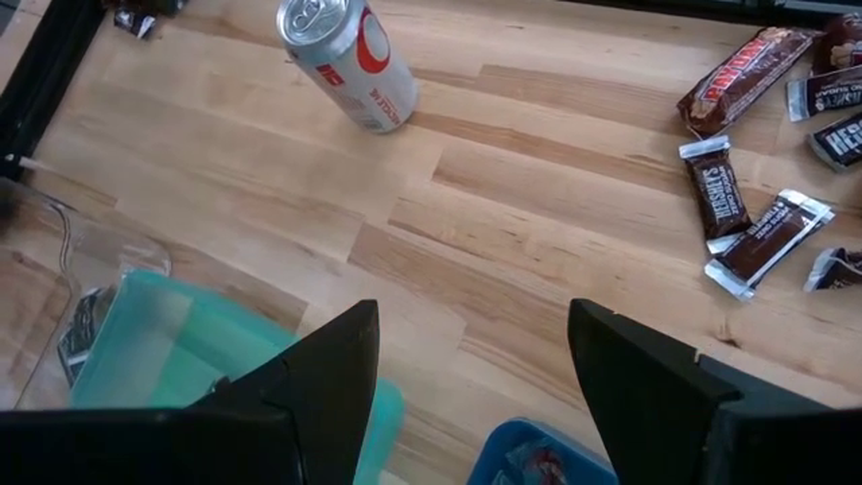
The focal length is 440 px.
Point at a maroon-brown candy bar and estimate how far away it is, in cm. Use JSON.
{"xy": [725, 93], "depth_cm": 29.3}
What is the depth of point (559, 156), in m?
0.34
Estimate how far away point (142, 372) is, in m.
0.40
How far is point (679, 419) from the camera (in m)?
0.07
